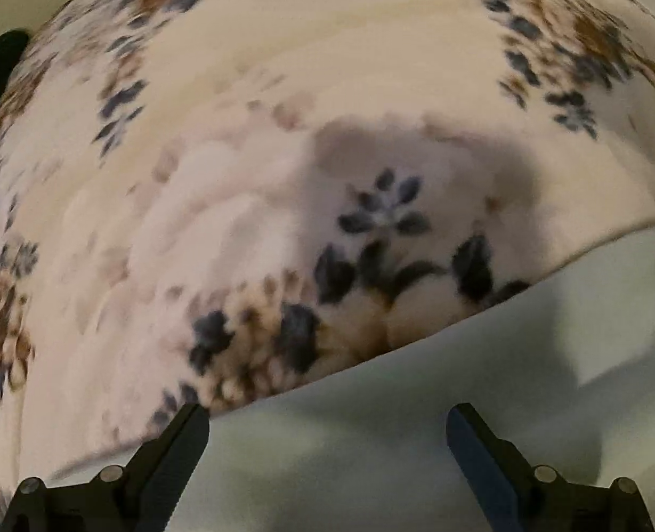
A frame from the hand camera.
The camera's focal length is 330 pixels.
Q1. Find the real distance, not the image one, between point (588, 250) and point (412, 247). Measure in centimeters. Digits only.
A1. 8

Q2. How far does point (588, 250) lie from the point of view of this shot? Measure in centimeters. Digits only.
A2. 10

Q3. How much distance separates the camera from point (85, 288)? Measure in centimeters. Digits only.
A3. 16

